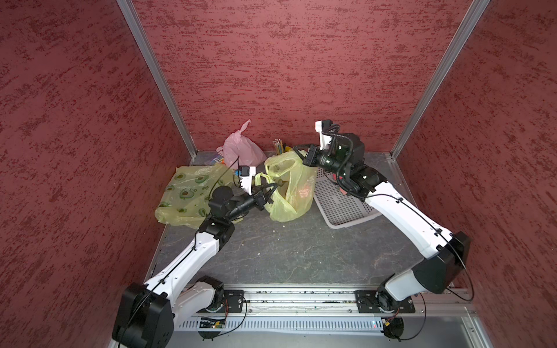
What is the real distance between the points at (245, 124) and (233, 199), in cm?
58.5
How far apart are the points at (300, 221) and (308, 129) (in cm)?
49.1
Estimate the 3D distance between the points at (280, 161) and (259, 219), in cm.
41.1
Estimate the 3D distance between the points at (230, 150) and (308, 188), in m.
0.466
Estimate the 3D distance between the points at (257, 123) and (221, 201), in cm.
63.4
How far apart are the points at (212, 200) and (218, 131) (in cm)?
68.1
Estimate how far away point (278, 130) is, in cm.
113.7
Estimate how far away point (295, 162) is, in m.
0.658
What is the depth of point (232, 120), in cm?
109.7
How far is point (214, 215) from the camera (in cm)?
60.2
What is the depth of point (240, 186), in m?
0.657
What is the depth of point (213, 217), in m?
0.621
